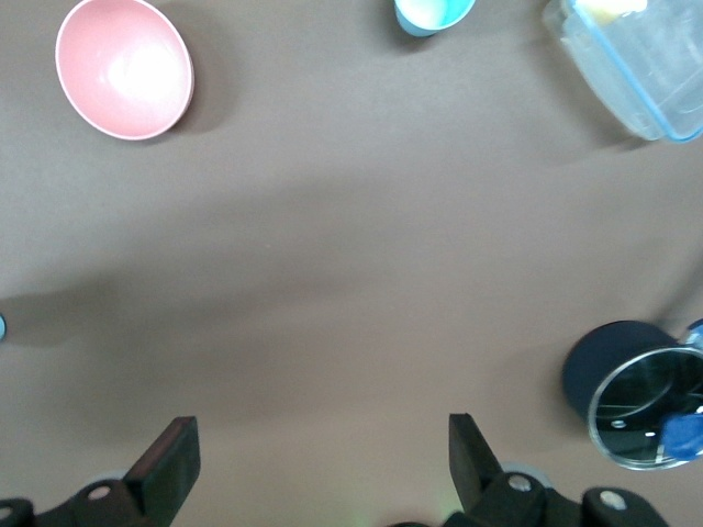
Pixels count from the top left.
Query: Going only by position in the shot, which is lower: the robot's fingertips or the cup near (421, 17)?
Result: the robot's fingertips
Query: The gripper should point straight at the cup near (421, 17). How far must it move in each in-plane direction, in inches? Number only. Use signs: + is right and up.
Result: +3.4, +11.5
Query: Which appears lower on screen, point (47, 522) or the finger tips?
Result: point (47, 522)
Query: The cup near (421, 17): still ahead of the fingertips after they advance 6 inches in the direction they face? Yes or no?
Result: yes
